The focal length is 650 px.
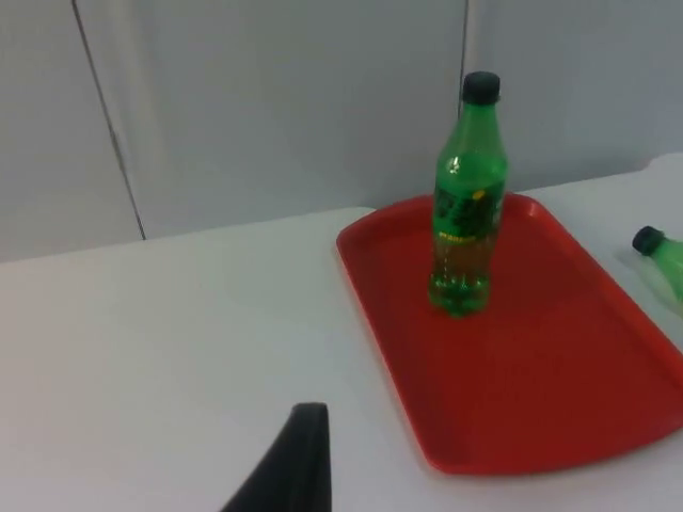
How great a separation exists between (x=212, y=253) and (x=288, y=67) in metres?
0.229

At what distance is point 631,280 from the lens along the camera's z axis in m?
0.696

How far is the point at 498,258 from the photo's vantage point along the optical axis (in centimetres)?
73.0

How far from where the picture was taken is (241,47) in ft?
2.159

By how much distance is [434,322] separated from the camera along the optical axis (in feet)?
2.146

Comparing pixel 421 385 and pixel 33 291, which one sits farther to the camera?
pixel 33 291

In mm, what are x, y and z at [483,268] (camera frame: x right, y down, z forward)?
(133, 0, 629)

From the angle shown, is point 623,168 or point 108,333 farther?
point 623,168

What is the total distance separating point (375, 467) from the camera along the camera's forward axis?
52.8 centimetres

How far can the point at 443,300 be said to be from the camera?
0.652 metres

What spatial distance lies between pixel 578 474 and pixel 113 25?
1.854ft

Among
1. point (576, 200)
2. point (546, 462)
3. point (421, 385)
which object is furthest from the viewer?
point (576, 200)

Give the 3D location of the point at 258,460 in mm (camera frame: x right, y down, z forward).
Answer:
(-71, 158, 538)

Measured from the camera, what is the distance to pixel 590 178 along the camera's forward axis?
885mm

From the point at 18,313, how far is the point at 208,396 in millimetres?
253

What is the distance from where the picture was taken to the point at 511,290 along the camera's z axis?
2.253ft

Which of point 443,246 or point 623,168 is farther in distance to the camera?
point 623,168

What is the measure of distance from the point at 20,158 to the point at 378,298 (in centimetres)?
39.7

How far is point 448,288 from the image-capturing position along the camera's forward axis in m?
0.640

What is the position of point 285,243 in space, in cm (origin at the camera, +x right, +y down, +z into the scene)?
(-7.1, -2.9, 77.3)

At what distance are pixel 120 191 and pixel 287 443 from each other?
689 millimetres

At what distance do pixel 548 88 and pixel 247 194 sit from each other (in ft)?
1.230

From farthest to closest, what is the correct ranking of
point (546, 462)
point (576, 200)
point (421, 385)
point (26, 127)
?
point (576, 200) → point (26, 127) → point (421, 385) → point (546, 462)
